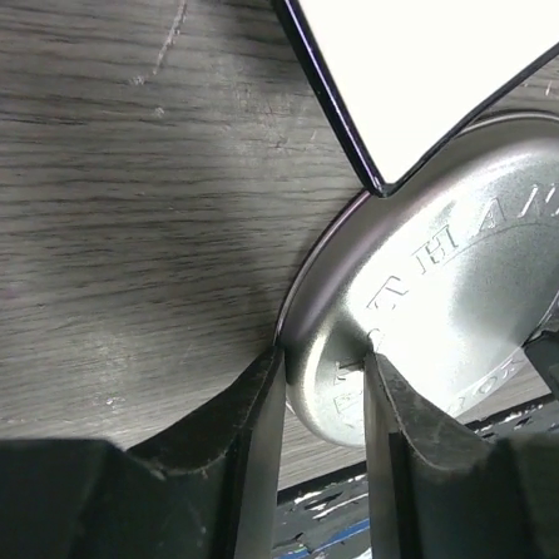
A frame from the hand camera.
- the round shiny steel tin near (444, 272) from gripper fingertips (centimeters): 4.5
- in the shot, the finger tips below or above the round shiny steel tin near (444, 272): below
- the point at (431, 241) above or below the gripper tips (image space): above
